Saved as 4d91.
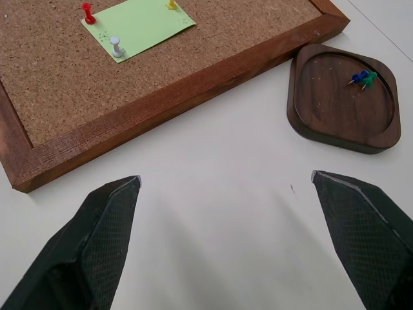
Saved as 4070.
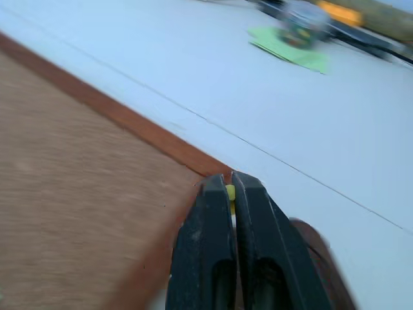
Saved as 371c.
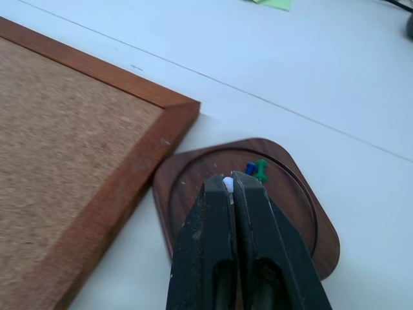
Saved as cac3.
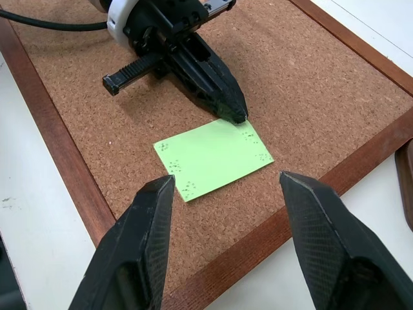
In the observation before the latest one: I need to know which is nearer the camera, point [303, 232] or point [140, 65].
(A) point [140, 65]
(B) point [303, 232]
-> B
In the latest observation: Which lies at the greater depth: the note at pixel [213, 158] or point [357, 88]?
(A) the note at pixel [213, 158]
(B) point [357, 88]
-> B
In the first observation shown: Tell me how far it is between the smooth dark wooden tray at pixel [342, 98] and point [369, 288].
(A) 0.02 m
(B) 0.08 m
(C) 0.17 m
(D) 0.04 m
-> C
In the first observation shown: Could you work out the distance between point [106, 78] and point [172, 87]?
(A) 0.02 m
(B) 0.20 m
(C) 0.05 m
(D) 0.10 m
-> C
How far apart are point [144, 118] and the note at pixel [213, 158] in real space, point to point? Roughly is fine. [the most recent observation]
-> 0.06 m.
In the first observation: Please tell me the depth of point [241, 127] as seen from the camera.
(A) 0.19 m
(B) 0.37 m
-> A
